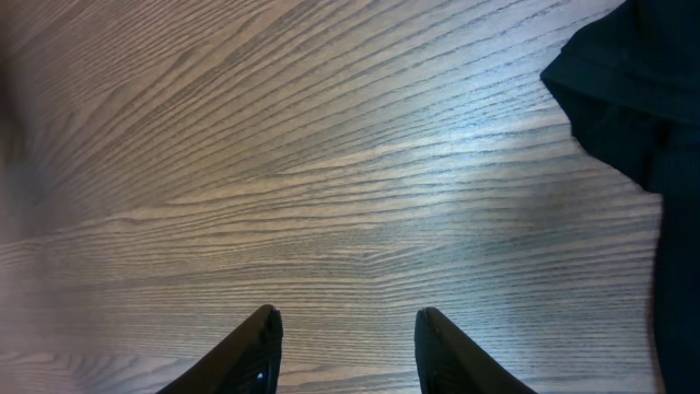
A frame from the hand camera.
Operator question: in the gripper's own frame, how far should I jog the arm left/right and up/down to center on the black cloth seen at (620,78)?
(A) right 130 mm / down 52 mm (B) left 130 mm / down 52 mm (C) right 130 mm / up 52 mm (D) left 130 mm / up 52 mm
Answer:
C
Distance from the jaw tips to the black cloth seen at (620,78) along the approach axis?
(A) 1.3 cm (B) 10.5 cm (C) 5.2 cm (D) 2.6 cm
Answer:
B
